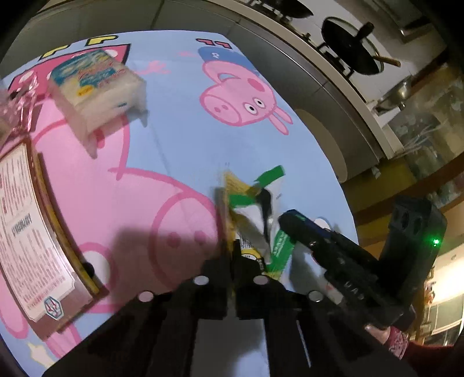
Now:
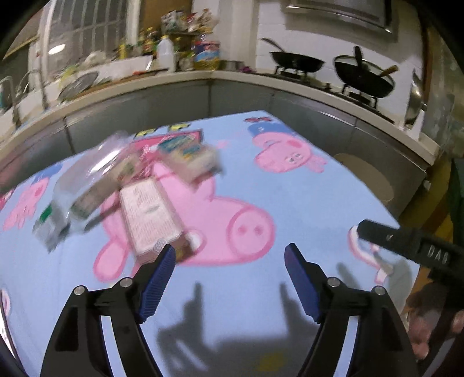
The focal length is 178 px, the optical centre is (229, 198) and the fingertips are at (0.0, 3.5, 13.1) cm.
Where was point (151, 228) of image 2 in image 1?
[29, 268]
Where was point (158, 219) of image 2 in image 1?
[35, 248]
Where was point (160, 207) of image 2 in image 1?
[32, 217]
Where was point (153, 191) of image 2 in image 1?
[23, 176]
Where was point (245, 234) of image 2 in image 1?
[179, 249]
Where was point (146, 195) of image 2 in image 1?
[13, 187]
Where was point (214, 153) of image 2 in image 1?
[135, 83]
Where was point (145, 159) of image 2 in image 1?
[30, 99]
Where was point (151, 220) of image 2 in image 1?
[26, 250]
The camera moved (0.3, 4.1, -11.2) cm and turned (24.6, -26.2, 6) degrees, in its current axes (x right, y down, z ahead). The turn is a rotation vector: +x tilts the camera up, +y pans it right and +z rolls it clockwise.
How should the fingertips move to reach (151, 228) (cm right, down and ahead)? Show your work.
In image 1: (29, 268)
Lens distortion: too large to triangulate
Depth ≈ 17.3 cm
Right of the camera ≈ -8.3 cm
Down from the camera ≈ 3.1 cm
Offset = (right, down, depth) - fingertips = (-8.3, 3.1, 17.3) - (0.0, 3.5, 13.1) = (-8.3, -0.4, 4.2) cm
Between the fingers? no
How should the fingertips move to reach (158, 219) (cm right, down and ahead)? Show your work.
In image 1: (35, 248)
Lens distortion: too large to triangulate
Depth ≈ 18.2 cm
Right of the camera ≈ -7.7 cm
Down from the camera ≈ 2.3 cm
Offset = (right, down, depth) - fingertips = (-7.7, 2.3, 18.2) - (0.0, 3.5, 13.1) = (-7.7, -1.2, 5.1) cm
Between the fingers? no
